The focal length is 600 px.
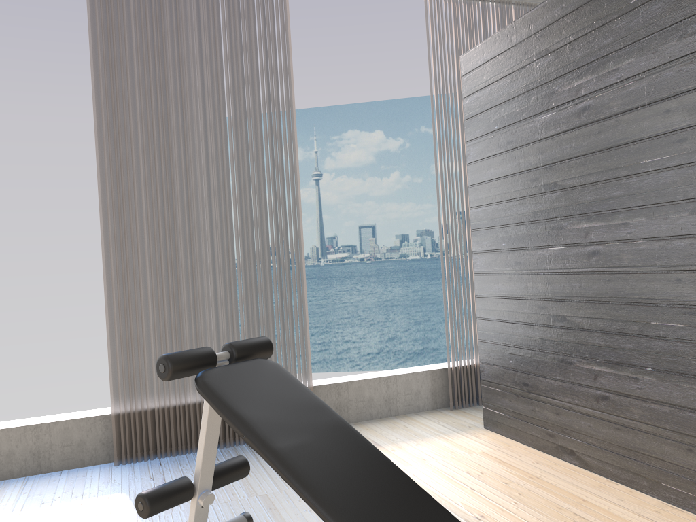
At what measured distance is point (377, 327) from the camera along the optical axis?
1296 inches

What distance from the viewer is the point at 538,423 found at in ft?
9.81

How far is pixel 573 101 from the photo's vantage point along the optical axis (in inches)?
104

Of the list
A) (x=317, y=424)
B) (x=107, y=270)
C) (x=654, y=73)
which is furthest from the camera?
(x=107, y=270)

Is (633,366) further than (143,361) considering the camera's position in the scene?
No

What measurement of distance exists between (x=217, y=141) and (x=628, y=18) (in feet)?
7.01

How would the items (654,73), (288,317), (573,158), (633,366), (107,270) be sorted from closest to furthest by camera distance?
1. (654,73)
2. (633,366)
3. (573,158)
4. (107,270)
5. (288,317)

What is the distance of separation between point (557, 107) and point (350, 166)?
1210 inches

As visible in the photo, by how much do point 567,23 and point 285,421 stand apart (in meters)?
2.10

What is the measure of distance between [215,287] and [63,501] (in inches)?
50.3

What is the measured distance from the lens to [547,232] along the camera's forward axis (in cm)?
285

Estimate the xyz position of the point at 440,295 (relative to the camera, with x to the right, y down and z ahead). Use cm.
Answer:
(494, 184, 3235)

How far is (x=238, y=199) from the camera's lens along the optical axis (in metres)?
3.45

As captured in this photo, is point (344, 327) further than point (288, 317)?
Yes

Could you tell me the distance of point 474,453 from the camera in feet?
9.90

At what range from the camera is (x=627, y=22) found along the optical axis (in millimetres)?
2345

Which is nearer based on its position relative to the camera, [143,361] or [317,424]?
[317,424]

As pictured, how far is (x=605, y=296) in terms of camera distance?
8.31 feet

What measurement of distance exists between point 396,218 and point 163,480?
30.2m

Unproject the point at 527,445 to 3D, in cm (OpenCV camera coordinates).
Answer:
(92, 95, 310)

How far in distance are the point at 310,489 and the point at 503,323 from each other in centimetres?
194

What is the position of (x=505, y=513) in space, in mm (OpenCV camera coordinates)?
(600, 963, 2299)

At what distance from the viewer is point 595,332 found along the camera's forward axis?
260 cm
